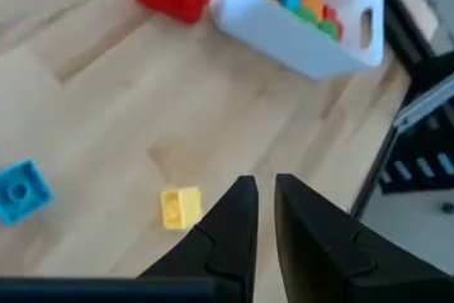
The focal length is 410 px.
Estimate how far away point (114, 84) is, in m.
0.352
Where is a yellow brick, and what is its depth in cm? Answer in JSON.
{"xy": [180, 198], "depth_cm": 33.2}
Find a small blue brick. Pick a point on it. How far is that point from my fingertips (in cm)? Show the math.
Where the fingertips would meet: pixel (268, 191), depth ≈ 11.0 cm
Small blue brick: pixel (17, 190), depth ≈ 27.4 cm
Ahead = object depth − fingertip depth = 27.4 − 11.0 = 16.4 cm
Right of the fingertips ≈ -15.3 cm
Down from the fingertips ≈ 2.9 cm
Straight-line distance = √(ahead² + right² + down²) = √(16.4² + (-15.3)² + 2.9²) = 22.6 cm
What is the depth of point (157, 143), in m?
0.364
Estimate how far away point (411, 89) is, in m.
0.648
